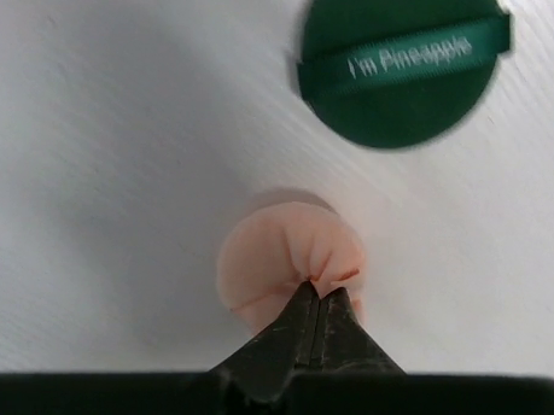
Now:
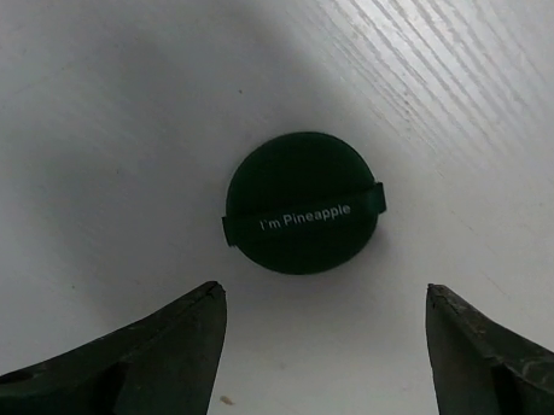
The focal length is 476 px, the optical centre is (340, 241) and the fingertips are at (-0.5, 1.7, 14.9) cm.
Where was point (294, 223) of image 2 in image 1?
[394, 66]
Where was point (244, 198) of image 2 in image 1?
[327, 29]
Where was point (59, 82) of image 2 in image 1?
out of view
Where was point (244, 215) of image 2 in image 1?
[326, 55]
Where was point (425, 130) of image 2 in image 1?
out of view
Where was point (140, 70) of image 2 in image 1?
out of view
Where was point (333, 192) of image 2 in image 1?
[445, 21]
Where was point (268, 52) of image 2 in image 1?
out of view
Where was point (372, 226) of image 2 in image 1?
[489, 71]
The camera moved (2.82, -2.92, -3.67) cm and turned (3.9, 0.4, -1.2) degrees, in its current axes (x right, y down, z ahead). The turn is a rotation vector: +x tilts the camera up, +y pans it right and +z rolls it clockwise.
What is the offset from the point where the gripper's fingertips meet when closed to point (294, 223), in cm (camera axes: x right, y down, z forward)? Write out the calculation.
Match in image 1: (394, 66)
Lens distortion: small
With the camera's turn undone = (394, 66) rotated by (-3.9, -0.4, 1.2) degrees = (393, 103)
Parallax in y = 103 - 223 = -120 px
Pixels from centre = 103 - 241 = -138 px
Depth = (focal length * move down - pixels from centre * move ahead) / parallax = (476 * (-2.92) - (-138) * (-3.67)) / (-120) = (-1389.92 - 506.46) / (-120) = -1896.38 / (-120) = 15.8 cm
Right of the camera = (x - centre x) * depth / focal length = (294 - 340) * 15.8 / 476 = -1.5 cm
Down from the camera = (y - centre y) * depth / focal length = (223 - 241) * 15.8 / 476 = -0.6 cm
From the fingertips = (right, down, depth) - fingertips = (-1.5, -0.6, 15.8) - (-0.5, 1.7, 14.9) = (-1.0, -2.3, 0.9) cm
If I closed now, would that point be between the fingertips? no
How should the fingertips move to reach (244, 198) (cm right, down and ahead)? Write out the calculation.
Match in image 1: (327, 29)
Lens distortion: small
With the camera's turn undone = (327, 29) rotated by (-3.9, -0.4, 1.2) degrees = (328, 66)
Parallax in y = 66 - 198 = -132 px
Pixels from centre = 66 - 241 = -175 px
Depth = (focal length * move down - pixels from centre * move ahead) / parallax = (476 * (-2.92) - (-175) * (-3.67)) / (-132) = (-1389.92 - 642.25) / (-132) = -2032.17 / (-132) = 15.4 cm
Right of the camera = (x - centre x) * depth / focal length = (244 - 340) * 15.4 / 476 = -3.1 cm
Down from the camera = (y - centre y) * depth / focal length = (198 - 241) * 15.4 / 476 = -1.4 cm
From the fingertips = (right, down, depth) - fingertips = (-3.1, -1.4, 15.4) - (-0.5, 1.7, 14.9) = (-2.6, -3.1, 0.5) cm
If I closed now, would that point be between the fingertips? no
